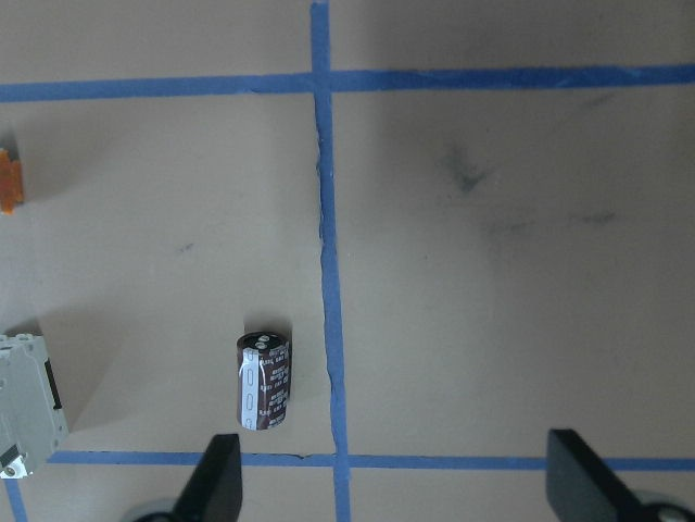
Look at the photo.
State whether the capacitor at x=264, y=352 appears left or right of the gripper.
Left, no doubt.

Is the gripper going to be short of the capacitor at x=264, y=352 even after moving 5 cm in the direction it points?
yes

